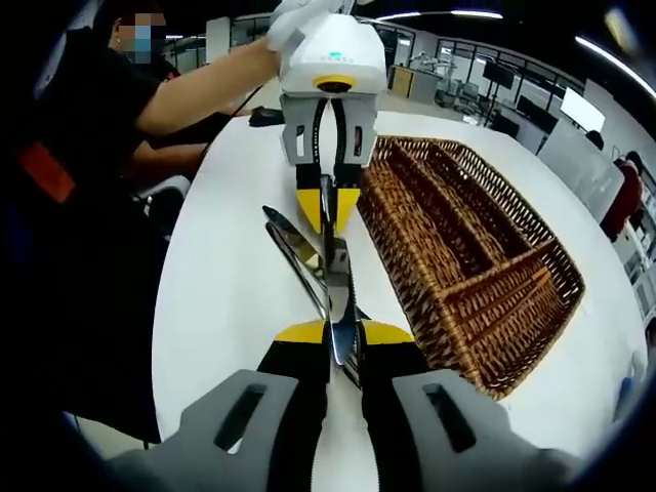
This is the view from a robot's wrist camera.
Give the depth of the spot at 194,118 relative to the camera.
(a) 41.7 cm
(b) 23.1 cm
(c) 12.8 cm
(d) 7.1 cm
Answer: (b)
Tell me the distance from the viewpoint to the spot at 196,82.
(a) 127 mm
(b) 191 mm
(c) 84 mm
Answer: (b)
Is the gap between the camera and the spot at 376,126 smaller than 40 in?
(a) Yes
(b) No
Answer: (a)
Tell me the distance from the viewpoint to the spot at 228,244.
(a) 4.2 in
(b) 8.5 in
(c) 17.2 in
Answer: (b)
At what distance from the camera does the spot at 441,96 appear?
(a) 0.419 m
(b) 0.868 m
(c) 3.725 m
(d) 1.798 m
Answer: (c)
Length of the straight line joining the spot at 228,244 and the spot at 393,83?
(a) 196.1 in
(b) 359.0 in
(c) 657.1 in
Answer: (a)
